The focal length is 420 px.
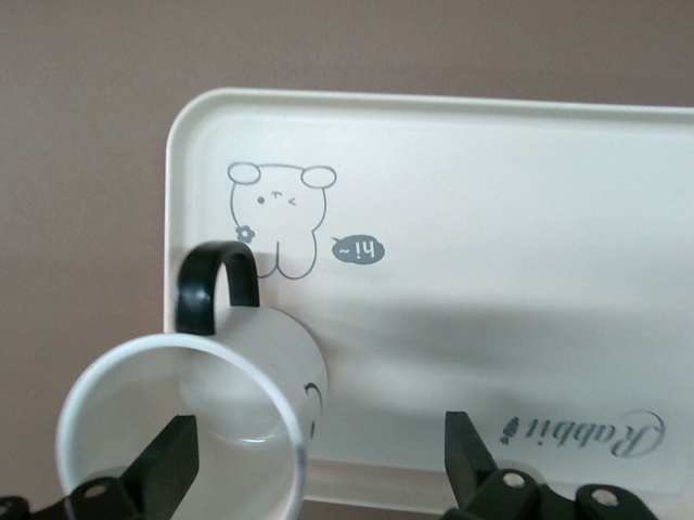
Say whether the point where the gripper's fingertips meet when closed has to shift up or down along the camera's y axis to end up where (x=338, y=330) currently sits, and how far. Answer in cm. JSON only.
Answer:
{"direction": "up", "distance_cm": 2.6}

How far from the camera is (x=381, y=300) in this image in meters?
0.231

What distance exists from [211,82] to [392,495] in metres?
0.248

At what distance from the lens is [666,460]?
22.7 cm

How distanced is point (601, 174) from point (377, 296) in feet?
0.433

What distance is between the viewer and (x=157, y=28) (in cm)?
22.8

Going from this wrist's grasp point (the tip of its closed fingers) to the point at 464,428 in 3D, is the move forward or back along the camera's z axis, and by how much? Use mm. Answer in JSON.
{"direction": "back", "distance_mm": 30}

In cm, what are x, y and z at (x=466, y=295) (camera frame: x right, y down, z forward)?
(6.3, 1.6, 22.7)

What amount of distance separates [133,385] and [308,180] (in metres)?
0.130

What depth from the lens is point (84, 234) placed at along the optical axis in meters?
0.242

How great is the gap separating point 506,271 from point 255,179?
0.145m

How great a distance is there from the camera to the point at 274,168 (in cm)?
22.9

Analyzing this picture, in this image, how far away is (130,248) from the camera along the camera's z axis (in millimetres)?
241

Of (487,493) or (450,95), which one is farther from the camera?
(450,95)

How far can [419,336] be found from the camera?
230 millimetres

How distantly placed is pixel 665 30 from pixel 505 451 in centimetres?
23.3

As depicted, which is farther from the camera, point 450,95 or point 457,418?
point 450,95

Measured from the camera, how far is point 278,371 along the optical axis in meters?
0.166

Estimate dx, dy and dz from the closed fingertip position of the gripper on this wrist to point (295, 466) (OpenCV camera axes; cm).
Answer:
(-1.0, 1.4, -0.6)

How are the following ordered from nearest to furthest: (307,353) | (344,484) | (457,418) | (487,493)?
1. (487,493)
2. (457,418)
3. (307,353)
4. (344,484)

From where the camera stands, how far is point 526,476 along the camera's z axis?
10.4cm

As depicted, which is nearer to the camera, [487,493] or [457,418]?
[487,493]

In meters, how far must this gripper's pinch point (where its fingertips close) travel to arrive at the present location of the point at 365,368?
0.071

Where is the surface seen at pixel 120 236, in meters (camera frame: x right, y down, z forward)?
(-0.132, -0.016, 0.241)

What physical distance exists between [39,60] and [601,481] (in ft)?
1.286

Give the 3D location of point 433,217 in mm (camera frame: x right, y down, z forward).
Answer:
(44, -25, 225)

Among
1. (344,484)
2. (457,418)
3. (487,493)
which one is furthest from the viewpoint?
(344,484)
